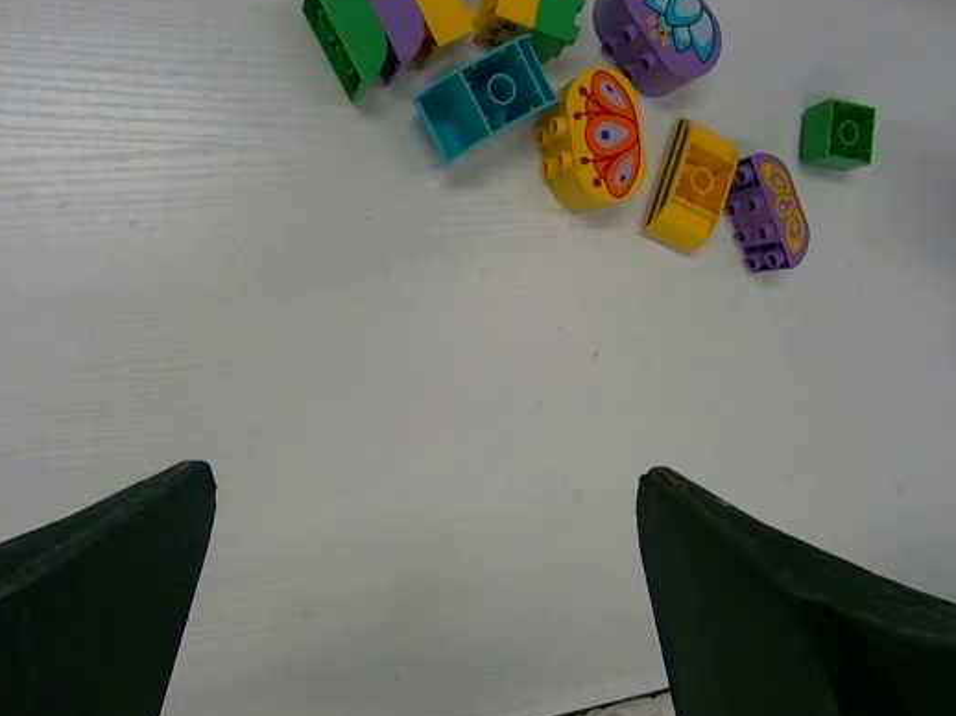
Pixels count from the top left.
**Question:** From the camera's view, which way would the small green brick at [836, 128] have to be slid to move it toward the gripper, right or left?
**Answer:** Left.

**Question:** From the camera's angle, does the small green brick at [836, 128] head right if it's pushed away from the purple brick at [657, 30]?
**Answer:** Yes.

